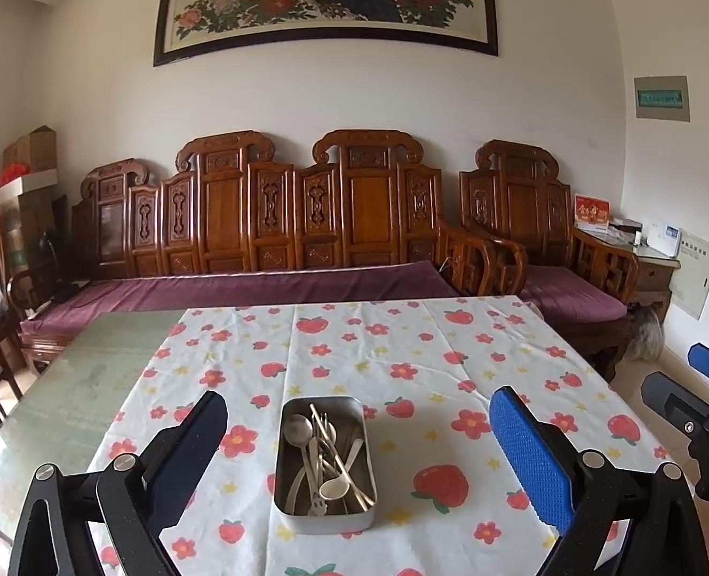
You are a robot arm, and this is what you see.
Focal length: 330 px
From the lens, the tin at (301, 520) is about 0.30 m away.
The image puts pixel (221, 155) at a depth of 1.40 m.
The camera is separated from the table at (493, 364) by 0.64 m.
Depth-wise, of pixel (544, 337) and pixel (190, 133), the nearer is pixel (544, 337).
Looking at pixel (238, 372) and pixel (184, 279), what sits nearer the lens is pixel (238, 372).
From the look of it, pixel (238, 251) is 1.49 m from the camera.
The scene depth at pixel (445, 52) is 1.29 m.
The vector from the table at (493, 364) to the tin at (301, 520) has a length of 0.50 m.
